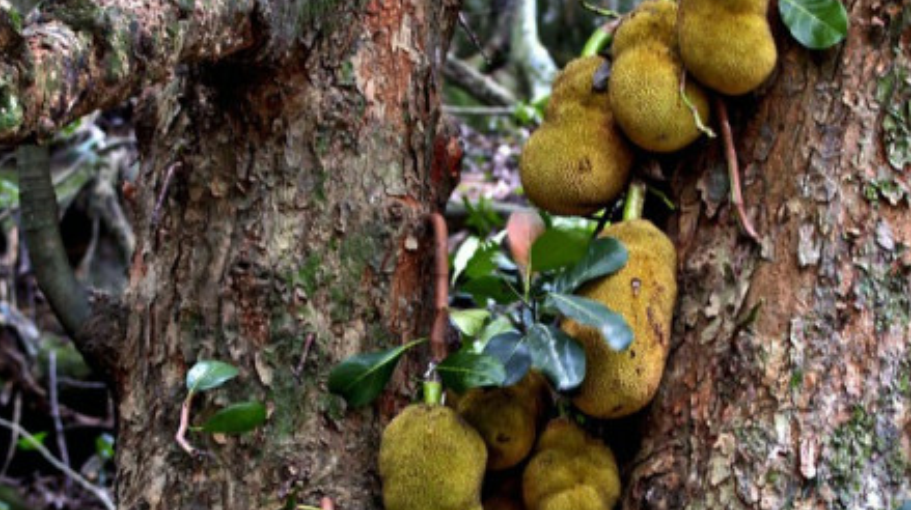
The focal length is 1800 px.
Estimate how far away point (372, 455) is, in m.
2.647
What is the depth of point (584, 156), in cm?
277.9
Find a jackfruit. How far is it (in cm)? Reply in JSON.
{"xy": [642, 316], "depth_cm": 259.7}
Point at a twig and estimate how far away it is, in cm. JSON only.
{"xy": [733, 171], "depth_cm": 263.2}
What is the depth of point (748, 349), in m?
2.563
